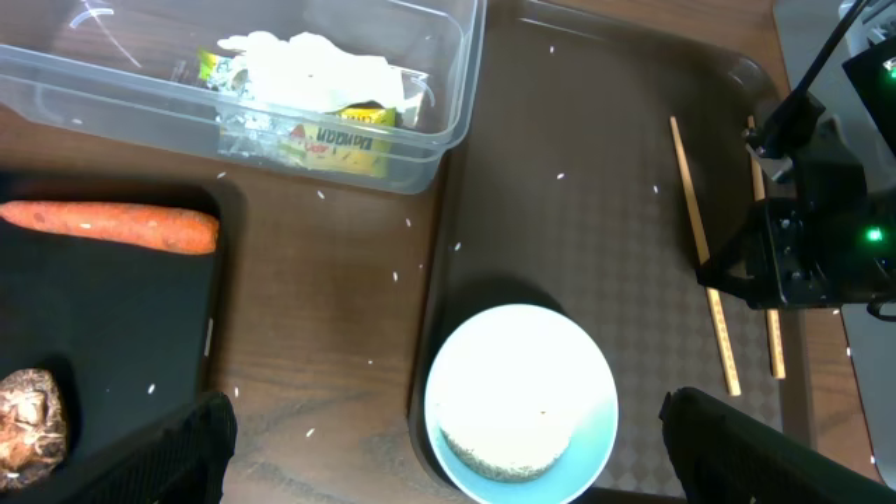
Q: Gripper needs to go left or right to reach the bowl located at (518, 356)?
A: From what I can see, right.
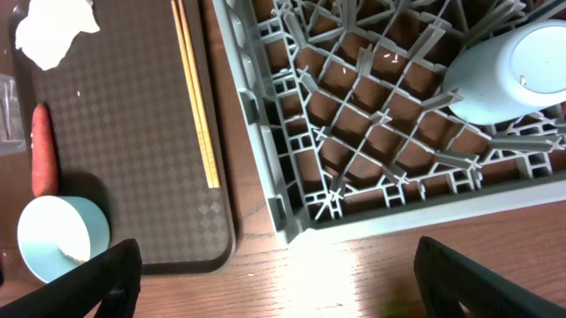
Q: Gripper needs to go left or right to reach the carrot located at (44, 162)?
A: From what I can see, left.
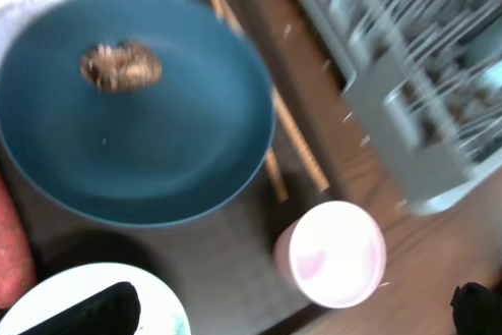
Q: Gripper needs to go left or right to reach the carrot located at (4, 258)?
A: From what I can see, left.
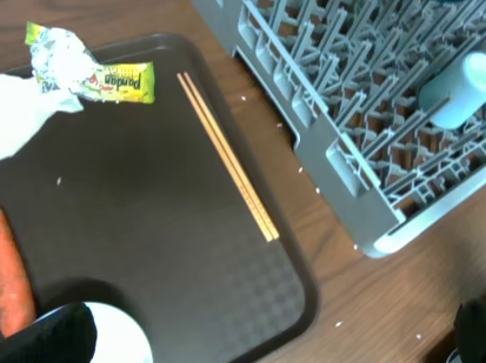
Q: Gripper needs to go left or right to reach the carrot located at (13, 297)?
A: From what I can see, left.
